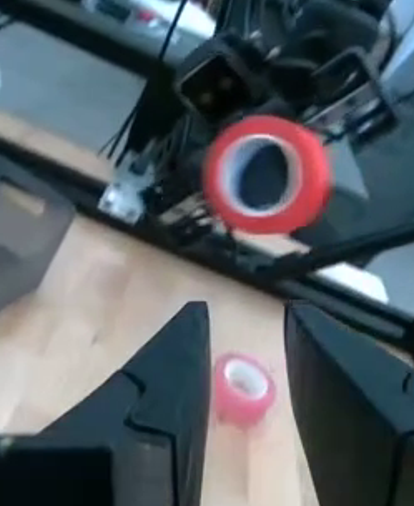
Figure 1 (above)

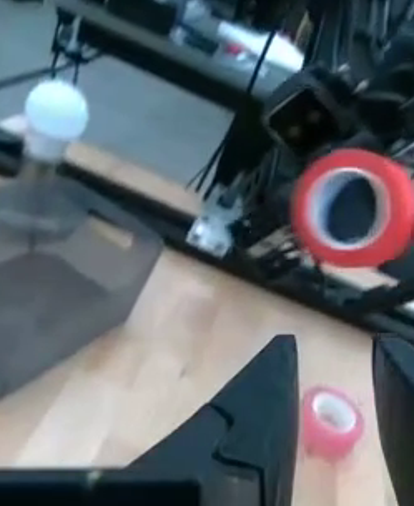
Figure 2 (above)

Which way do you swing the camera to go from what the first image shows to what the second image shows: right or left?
left
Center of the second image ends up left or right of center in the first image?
left
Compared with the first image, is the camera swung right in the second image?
no
